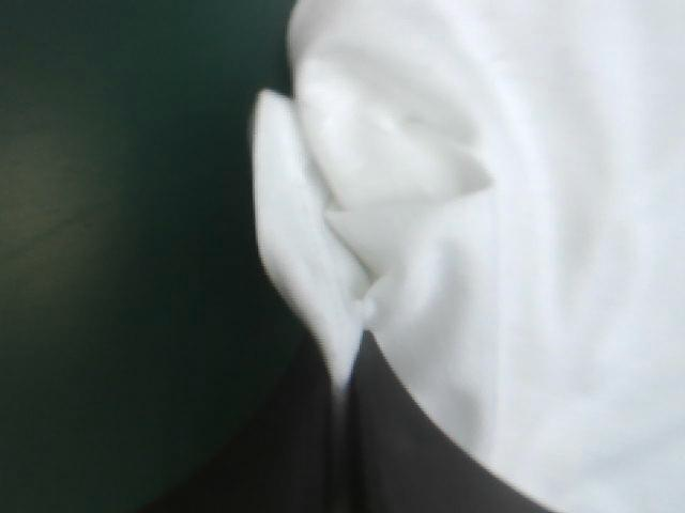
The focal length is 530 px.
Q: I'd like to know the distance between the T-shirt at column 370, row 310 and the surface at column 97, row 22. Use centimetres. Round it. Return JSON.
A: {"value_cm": 11}
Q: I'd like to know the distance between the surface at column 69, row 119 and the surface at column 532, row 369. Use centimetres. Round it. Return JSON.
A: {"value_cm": 16}
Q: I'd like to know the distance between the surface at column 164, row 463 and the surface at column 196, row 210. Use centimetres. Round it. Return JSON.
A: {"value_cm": 8}
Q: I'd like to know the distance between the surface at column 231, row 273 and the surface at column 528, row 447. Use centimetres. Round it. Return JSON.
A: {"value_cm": 12}
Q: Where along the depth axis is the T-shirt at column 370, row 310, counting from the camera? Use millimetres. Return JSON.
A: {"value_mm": 162}
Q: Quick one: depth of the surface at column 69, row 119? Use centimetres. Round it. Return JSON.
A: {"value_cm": 14}
